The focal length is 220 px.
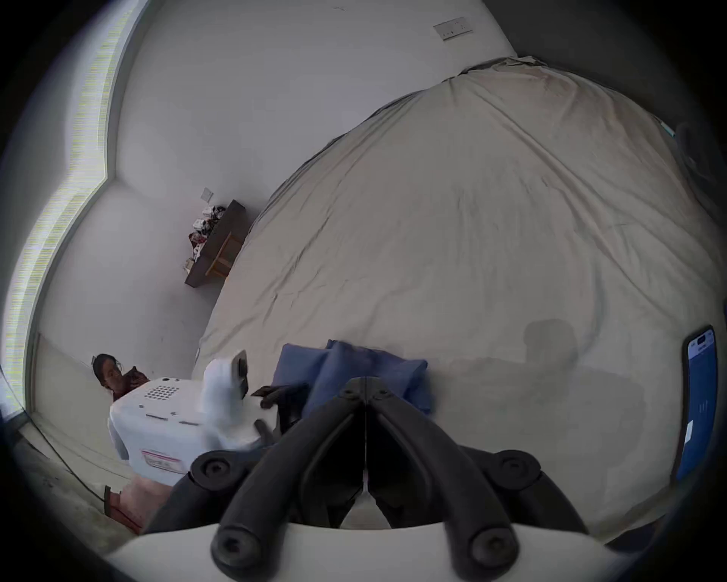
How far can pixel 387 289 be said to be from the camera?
0.307 metres

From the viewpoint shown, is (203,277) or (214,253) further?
(203,277)

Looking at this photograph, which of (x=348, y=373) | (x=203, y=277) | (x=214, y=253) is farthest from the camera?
(x=203, y=277)

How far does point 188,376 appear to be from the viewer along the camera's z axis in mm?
1625

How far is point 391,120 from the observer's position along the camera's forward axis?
2.350ft

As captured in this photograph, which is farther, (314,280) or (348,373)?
(314,280)

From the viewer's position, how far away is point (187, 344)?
1725 mm

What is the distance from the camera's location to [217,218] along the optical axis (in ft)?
5.144

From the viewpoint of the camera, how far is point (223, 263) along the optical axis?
1.464 m

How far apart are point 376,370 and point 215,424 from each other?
0.176m

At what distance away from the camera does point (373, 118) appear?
0.916 meters

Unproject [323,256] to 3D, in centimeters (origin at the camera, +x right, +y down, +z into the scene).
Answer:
(-8.9, -7.9, 47.3)

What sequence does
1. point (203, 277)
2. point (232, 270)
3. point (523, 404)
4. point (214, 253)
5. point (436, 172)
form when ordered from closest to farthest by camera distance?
1. point (523, 404)
2. point (436, 172)
3. point (232, 270)
4. point (214, 253)
5. point (203, 277)

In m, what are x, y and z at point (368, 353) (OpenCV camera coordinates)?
(0.006, 0.077, 0.258)

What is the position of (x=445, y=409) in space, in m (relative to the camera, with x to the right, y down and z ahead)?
(0.082, 0.116, 0.184)

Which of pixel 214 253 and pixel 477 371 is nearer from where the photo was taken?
pixel 477 371

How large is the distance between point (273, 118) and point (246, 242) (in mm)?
833

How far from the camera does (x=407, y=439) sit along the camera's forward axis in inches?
2.36

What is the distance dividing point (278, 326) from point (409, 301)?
314 millimetres

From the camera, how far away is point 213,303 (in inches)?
79.43

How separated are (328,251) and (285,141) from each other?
120.7 cm

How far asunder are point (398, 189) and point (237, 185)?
1.677m

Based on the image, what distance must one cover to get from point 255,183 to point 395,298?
1715 millimetres
